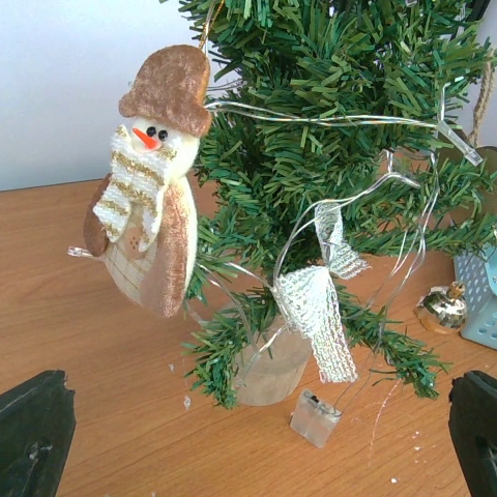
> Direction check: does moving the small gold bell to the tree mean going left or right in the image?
left
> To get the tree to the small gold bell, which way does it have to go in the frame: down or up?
down
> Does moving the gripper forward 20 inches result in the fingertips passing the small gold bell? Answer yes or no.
yes
